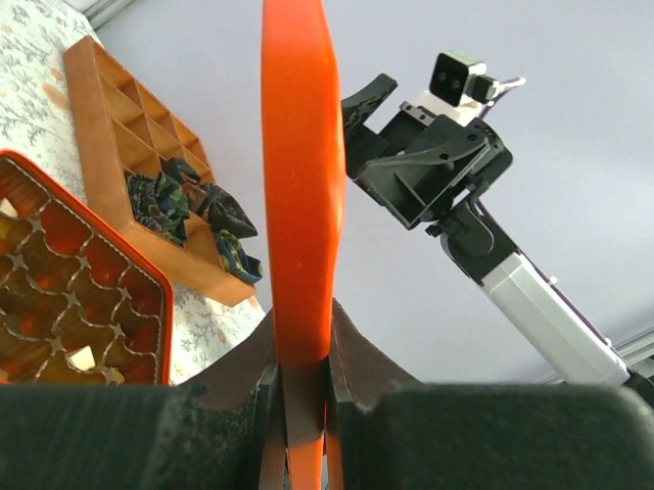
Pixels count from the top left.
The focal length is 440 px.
the lid at (298,153)–the spot at pixel (562,255) distance:
862 mm
which nearer the lid at (298,153) or the spot at pixel (444,305):
the lid at (298,153)
the spot at pixel (143,324) z distance from camera:
383 mm
camera-to-spot at pixel (562,255) distance:
811 mm
viewer distance to the spot at pixel (308,393):
99 mm
the spot at pixel (620,152) distance from viewpoint:
785 mm
distance from the spot at pixel (143,324) to the spot at pixel (308,393):
327 mm
